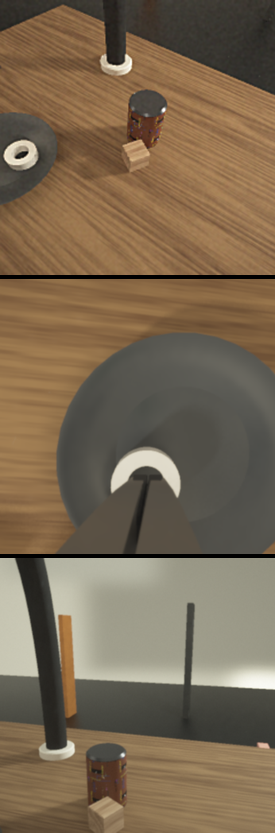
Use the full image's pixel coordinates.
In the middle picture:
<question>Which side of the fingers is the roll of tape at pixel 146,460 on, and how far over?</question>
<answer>Left 9 mm</answer>
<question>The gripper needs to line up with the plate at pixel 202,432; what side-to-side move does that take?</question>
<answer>Right 41 mm</answer>
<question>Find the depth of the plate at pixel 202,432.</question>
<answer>255 mm</answer>
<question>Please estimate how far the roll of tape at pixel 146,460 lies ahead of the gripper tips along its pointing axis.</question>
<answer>93 mm</answer>
